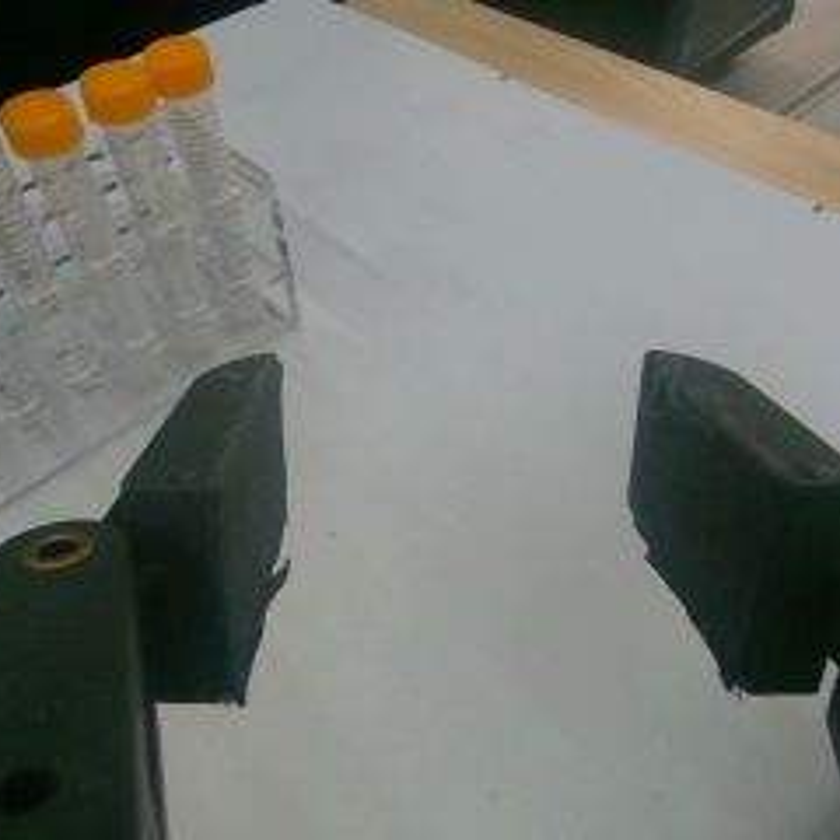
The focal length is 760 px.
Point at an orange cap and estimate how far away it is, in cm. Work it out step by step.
Position in the image: (36, 113)
Endpoints: (24, 91), (57, 157)
Apparent size = √((57 − 24)² + (157 − 91)²) = 74 px
True size ≈ 2.1 cm
Depth = focal length × true size / apparent size = 760 × 2.1 / 74 = 21.6 cm
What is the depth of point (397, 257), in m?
0.356
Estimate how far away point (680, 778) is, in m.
0.209
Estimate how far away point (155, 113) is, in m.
0.236
